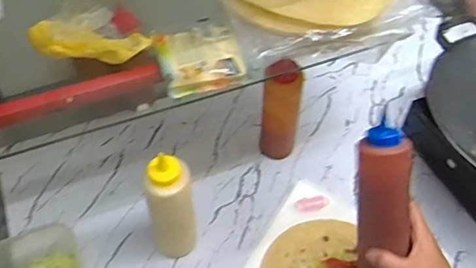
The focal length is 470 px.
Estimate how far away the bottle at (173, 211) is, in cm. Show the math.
Edges: (163, 152), (176, 257)
Actual size ≈ 14.0 cm
Apparent size = √((176 − 163)² + (257 − 152)²) = 106 px
Depth = focal length × actual size ÷ apparent size = 470 × 14.0 ÷ 106 = 62.1 cm
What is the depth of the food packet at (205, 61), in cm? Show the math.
Edges: (161, 68), (240, 50)
Actual size ≈ 9.6 cm
Apparent size = √((240 − 161)² + (68 − 50)²) = 81 px
Depth = focal length × actual size ÷ apparent size = 470 × 9.6 ÷ 81 = 55.7 cm
